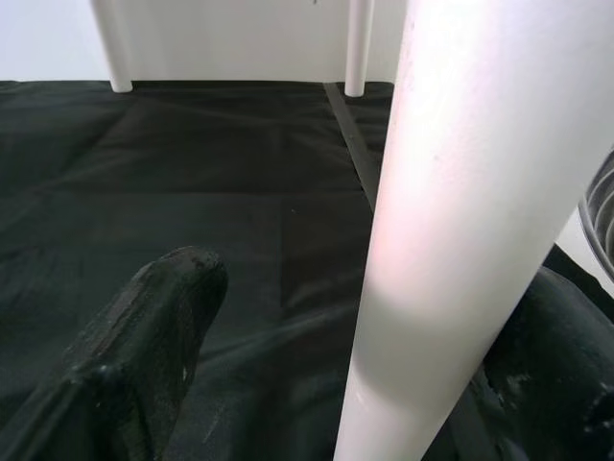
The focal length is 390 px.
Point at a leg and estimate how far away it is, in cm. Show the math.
Pixel: (441, 212)
Edges: (374, 214), (553, 243)
Size in pixels = sqrt((553 - 374)^2 + (243 - 214)^2) = 181 px
True size: about 2.9 cm
Depth = focal length * true size / size in pixels = 390 * 2.9 / 181 = 6.2 cm
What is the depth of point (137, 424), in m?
0.061
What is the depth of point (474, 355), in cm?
7.4
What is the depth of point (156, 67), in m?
0.523
